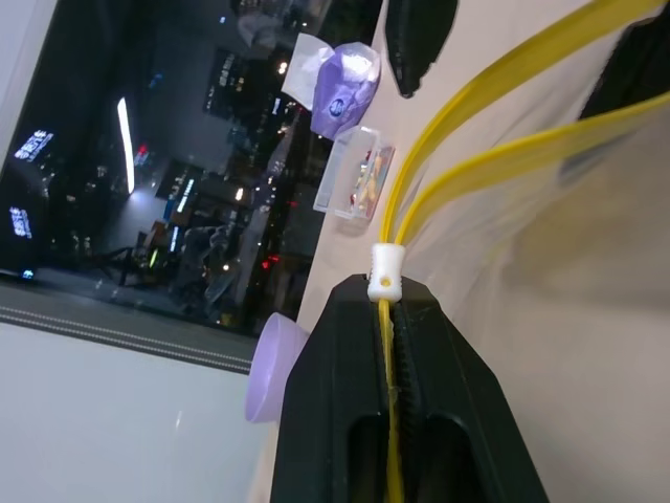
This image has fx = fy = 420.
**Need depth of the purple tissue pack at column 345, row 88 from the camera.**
58.3cm

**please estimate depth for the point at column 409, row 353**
6.7cm

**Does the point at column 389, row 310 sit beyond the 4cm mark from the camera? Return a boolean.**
true

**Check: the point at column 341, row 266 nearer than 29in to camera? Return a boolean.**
true

